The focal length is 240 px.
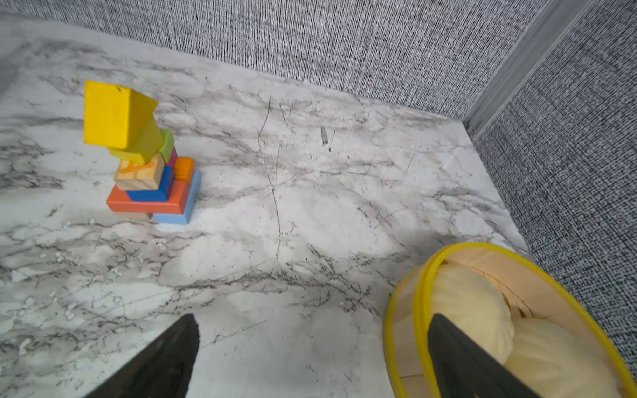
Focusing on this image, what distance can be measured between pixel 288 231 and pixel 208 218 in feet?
0.280

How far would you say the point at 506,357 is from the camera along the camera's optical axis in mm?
174

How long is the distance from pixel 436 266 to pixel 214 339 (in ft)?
0.618

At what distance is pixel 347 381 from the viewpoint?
0.632 feet

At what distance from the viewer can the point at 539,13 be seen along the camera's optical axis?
0.405 meters

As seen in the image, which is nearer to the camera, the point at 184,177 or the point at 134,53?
the point at 184,177

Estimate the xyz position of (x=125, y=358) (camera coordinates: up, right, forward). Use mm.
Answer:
(-109, -141, 171)

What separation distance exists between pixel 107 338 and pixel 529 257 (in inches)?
17.98

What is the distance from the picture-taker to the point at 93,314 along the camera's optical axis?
7.13 inches

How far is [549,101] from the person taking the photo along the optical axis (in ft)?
1.299

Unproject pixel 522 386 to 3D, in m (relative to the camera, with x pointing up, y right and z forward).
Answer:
(-0.044, 0.052, 0.061)

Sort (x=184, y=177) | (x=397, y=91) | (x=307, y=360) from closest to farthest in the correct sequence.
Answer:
(x=307, y=360), (x=184, y=177), (x=397, y=91)

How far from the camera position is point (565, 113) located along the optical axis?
0.371 meters

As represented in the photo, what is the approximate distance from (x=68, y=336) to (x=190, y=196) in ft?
0.431

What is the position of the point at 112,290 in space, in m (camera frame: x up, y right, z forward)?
(-0.071, -0.171, 0.193)

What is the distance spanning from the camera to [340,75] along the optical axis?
0.490m

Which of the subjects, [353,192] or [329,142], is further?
[329,142]

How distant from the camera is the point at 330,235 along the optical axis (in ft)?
0.881

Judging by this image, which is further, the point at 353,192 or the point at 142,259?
the point at 353,192

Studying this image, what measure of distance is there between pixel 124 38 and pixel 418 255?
0.596 meters

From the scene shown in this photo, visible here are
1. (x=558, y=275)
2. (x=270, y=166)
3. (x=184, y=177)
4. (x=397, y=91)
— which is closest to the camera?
(x=184, y=177)

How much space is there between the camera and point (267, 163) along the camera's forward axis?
31.3 cm

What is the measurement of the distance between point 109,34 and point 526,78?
77.4 centimetres
